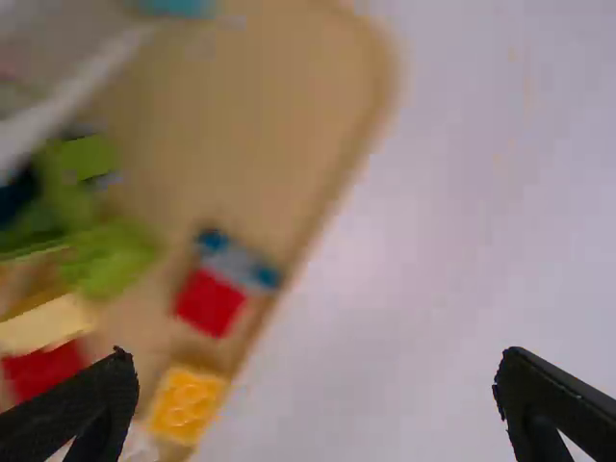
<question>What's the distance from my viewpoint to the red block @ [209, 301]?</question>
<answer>about 210 millimetres</answer>
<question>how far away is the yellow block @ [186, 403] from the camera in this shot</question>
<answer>about 233 millimetres</answer>
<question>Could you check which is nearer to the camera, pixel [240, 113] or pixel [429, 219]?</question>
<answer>pixel [240, 113]</answer>
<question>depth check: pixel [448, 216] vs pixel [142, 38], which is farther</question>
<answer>pixel [448, 216]</answer>
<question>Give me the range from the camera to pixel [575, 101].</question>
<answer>about 226 millimetres</answer>
